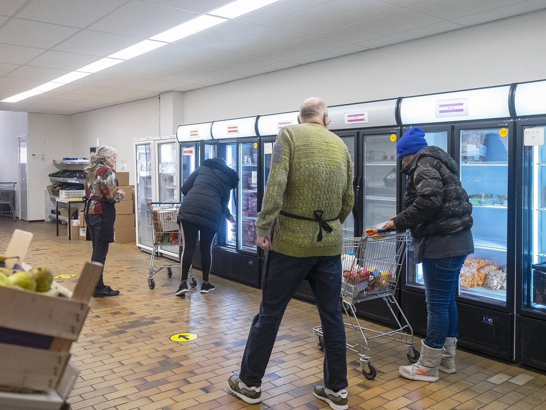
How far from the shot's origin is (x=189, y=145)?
7575 mm

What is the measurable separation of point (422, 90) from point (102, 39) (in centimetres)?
352

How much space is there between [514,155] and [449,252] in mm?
969

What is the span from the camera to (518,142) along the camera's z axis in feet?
12.3

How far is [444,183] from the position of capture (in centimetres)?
353

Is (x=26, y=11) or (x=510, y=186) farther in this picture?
(x=26, y=11)

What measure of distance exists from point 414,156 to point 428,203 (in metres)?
0.47

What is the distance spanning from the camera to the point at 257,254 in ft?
20.8

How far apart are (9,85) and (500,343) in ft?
29.1

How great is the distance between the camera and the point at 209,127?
7.06 meters

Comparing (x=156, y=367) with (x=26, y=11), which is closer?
(x=156, y=367)

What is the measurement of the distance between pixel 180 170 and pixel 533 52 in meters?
5.21

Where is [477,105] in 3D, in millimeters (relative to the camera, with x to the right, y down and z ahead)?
(1611, -780, 3938)

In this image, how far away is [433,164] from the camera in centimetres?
352

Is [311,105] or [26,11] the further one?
[26,11]

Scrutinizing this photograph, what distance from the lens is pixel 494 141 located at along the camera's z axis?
4.28 meters

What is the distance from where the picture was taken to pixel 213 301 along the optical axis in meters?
5.73

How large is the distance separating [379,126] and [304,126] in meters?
1.89

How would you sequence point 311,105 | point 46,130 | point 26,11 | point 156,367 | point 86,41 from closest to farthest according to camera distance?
point 311,105 → point 156,367 → point 26,11 → point 86,41 → point 46,130

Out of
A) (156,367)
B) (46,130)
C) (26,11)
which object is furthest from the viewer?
(46,130)

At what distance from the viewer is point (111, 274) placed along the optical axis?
7.23 meters

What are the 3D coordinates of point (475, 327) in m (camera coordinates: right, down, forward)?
(1.66, 1.00, 4.10)

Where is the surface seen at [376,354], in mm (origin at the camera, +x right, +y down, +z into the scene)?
(858, 1230, 4160)
